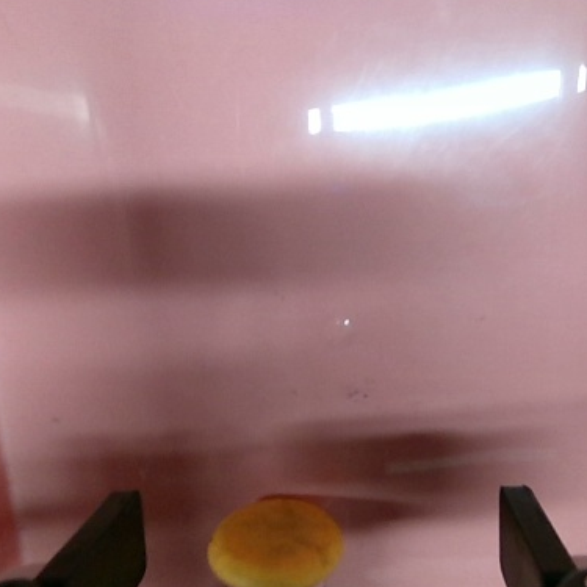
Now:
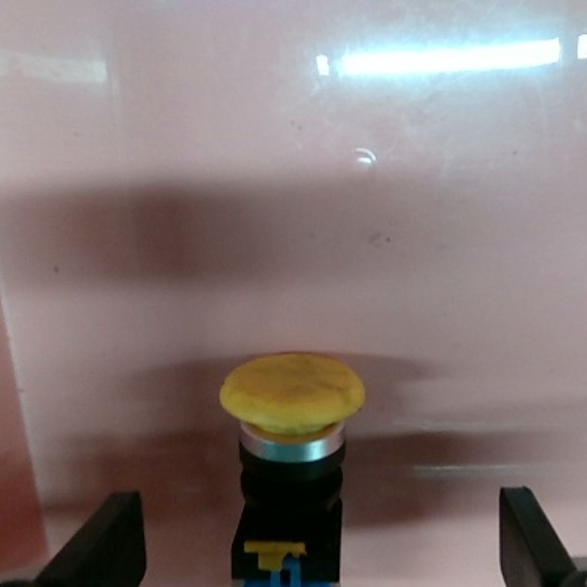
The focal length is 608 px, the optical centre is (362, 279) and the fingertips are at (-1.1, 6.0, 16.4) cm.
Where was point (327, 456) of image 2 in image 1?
out of view
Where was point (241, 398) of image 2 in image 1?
[228, 561]
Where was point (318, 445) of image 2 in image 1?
out of view
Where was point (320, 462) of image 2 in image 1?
out of view
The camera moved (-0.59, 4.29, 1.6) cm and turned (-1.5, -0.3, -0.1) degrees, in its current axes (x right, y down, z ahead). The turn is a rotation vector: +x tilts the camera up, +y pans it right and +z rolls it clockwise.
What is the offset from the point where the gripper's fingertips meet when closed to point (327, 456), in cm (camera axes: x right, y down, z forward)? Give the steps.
In image 1: out of view, so can't triangulate
Depth by eye ≈ 15.8 cm
Right of the camera = (x - centre x) * depth / focal length = (327 - 362) * 15.8 / 608 = -0.9 cm
Down from the camera = (y - centre y) * depth / focal length = (456 - 279) * 15.8 / 608 = 4.6 cm
From the fingertips = (right, down, depth) - fingertips = (-0.9, 4.6, 15.8) - (-1.1, 6.0, 16.4) = (0.2, -1.4, -0.6) cm
Is that point where the fingertips would close? maybe
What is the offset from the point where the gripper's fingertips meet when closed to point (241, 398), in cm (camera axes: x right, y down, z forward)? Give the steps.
In image 1: (228, 561)
Lens distortion: small
With the camera's turn undone = (228, 561) rotated by (1.5, 0.3, 0.1) degrees = (232, 541)
Parallax in y = 541 - 398 = 143 px
Pixels from centre = 541 - 279 = 262 px
Depth = (focal length * move down - pixels from centre * move ahead) / parallax = (608 * 4.29 - 262 * 1.6) / 143 = (2608.32 - 419.2) / 143 = 2189.12 / 143 = 15.3 cm
Right of the camera = (x - centre x) * depth / focal length = (241 - 362) * 15.3 / 608 = -3.0 cm
Down from the camera = (y - centre y) * depth / focal length = (398 - 279) * 15.3 / 608 = 3.0 cm
From the fingertips = (right, down, depth) - fingertips = (-3.0, 3.0, 15.3) - (-1.1, 6.0, 16.4) = (-1.9, -3.0, -1.1) cm
Is that point where the fingertips would close? no
